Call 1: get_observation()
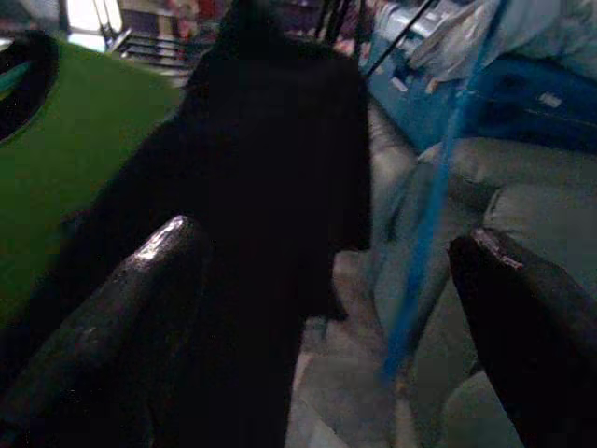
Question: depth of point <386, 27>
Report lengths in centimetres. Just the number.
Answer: 104.8

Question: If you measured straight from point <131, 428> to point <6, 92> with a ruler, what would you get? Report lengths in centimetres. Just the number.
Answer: 28.2

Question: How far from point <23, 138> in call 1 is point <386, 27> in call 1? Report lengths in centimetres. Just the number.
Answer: 101.3

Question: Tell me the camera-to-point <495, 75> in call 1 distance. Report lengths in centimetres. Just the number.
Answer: 70.5

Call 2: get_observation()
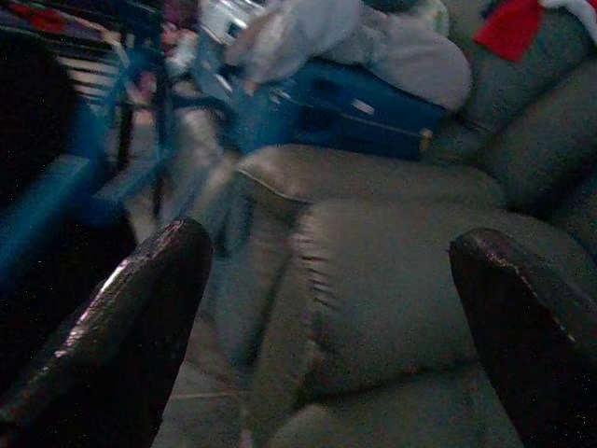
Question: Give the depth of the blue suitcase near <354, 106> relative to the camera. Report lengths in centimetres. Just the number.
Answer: 73.8

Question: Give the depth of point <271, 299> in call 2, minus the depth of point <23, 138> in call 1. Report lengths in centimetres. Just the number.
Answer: 38.9

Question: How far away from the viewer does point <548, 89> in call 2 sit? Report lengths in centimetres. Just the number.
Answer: 88.3

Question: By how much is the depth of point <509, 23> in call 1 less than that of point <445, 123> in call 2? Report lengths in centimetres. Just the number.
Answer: 26.9

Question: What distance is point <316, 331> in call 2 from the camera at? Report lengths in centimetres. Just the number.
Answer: 45.0

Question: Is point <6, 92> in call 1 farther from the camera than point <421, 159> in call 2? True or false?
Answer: False

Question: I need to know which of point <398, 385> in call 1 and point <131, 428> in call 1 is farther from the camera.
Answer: point <398, 385> in call 1

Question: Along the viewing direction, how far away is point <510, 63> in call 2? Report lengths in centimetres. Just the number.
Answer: 88.7

